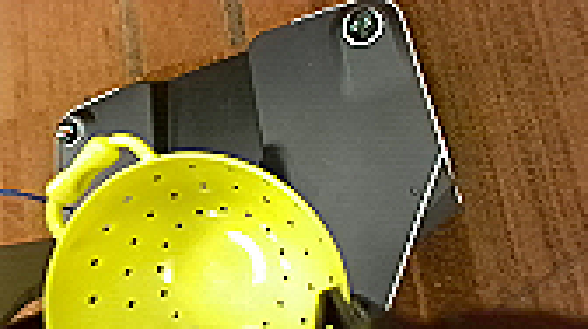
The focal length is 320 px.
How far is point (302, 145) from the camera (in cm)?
44.3
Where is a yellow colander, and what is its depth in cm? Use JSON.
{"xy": [197, 250], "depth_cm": 15.0}
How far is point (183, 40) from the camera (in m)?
0.846
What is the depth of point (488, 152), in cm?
61.0
